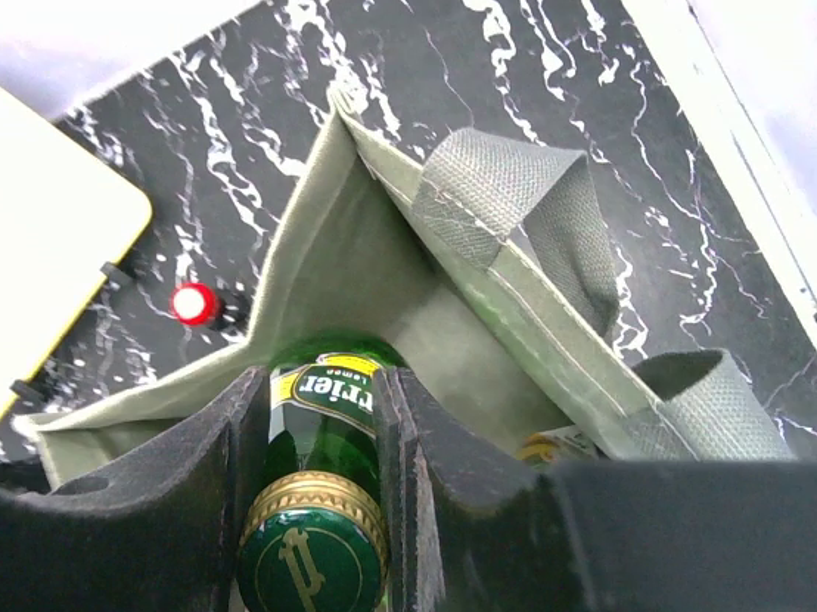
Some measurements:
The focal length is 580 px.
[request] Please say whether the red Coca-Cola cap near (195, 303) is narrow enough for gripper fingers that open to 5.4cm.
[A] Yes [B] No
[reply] A
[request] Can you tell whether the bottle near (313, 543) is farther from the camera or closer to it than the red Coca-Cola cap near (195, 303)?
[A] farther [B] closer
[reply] B
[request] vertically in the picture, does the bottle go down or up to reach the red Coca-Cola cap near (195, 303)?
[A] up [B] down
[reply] A
